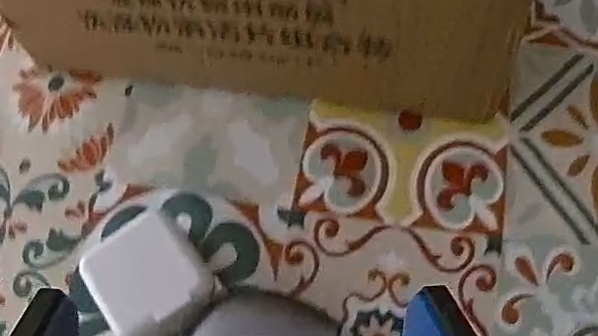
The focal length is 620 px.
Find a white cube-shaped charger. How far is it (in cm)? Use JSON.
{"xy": [144, 280], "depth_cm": 23.2}
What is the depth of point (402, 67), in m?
0.238
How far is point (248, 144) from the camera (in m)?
0.284
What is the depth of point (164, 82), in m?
0.310
